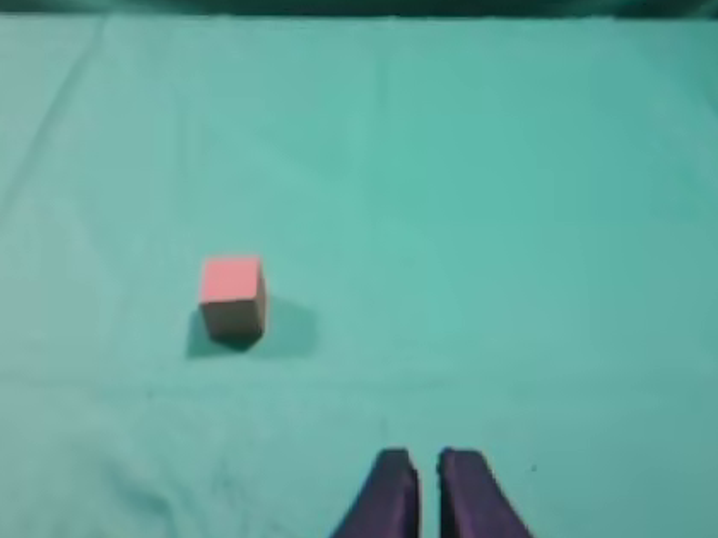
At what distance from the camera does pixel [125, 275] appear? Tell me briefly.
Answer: Somewhere near 49.1 centimetres.
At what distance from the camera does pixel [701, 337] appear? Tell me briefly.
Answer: Somewhere near 42.6 centimetres.
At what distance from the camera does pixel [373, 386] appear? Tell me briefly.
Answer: Somewhere near 42.3 centimetres.
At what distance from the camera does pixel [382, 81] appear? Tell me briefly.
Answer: Somewhere near 60.8 centimetres.
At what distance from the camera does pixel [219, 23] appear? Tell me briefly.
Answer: Somewhere near 67.4 centimetres.
